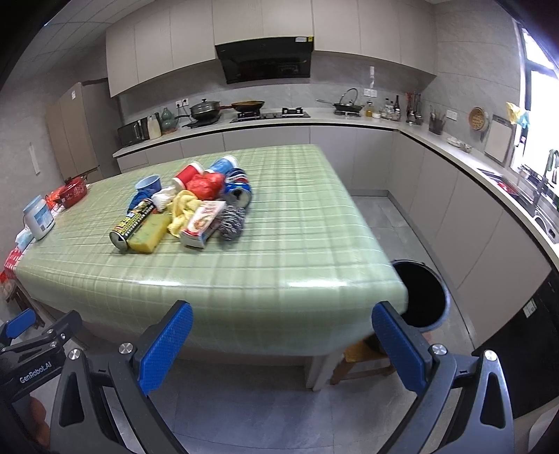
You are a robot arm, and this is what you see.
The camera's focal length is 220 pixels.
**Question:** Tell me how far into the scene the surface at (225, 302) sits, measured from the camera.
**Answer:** About 11.0 in.

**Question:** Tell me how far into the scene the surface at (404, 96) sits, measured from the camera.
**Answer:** About 70.2 in.

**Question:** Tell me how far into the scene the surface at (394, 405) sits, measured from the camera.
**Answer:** About 28.0 in.

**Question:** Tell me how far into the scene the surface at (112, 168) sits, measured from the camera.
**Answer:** About 70.6 in.

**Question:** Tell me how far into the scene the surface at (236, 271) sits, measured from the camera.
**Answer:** About 12.3 in.

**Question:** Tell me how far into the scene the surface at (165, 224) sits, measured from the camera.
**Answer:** About 15.4 in.

